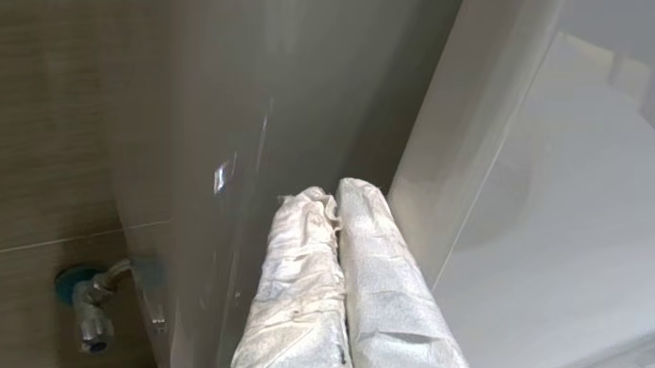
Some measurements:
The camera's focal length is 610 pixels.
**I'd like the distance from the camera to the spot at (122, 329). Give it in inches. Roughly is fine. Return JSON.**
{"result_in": 25}

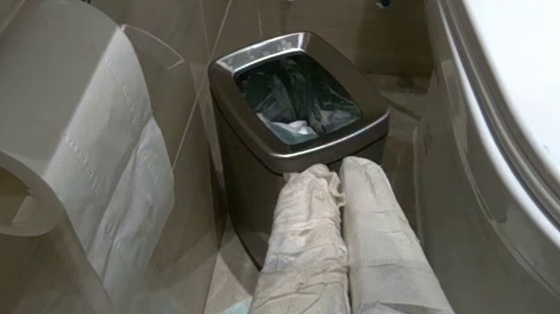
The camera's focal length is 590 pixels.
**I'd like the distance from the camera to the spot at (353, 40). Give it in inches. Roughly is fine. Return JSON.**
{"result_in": 46}

